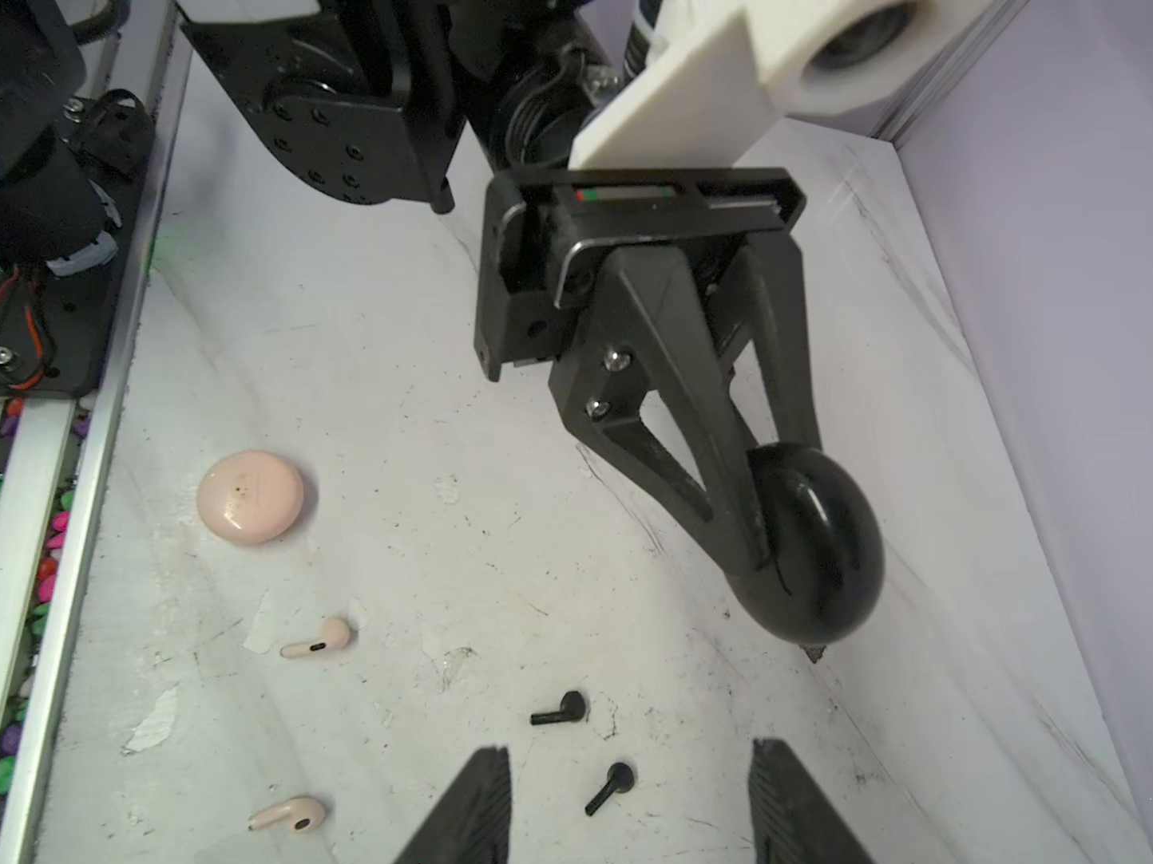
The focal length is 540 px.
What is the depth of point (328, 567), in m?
0.311
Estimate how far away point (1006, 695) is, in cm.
43.4
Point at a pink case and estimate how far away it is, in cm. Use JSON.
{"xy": [251, 497], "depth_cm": 29.3}
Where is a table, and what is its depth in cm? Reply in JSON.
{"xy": [449, 538], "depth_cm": 33.8}
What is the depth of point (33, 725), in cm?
25.1
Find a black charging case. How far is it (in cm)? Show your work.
Position in the image: (814, 556)
Opposite edges: (794, 642), (826, 456)
Size in the image = √((826 − 794)² + (642 − 456)²) = 189 px
Physical size ≈ 4.4 cm
Distance = focal length × physical size ÷ size in the image = 540 × 4.4 ÷ 189 = 12.6 cm
